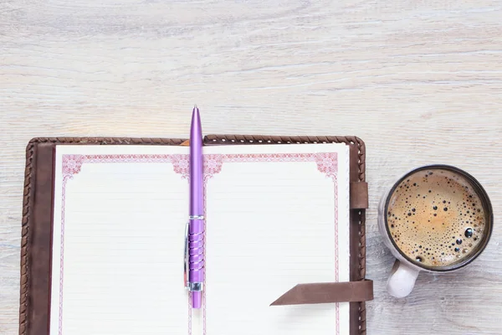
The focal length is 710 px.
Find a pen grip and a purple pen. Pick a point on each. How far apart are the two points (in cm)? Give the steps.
Pen grip: at (196, 250), depth ≈ 47.2 cm
Purple pen: at (196, 213), depth ≈ 47.1 cm
Gap in the image plane ≈ 2.5 cm
Depth gap = 47.2 − 47.1 = 0.1 cm
Distance = √(gap in the image plane² + depth gap²) = √(2.5² + 0.1²) = 2.5 cm
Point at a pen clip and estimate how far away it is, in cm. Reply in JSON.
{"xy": [186, 256], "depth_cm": 47.2}
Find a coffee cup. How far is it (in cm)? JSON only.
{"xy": [433, 223], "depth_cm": 48.7}
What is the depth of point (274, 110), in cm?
52.9
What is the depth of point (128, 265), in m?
0.481
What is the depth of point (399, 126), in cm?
52.8
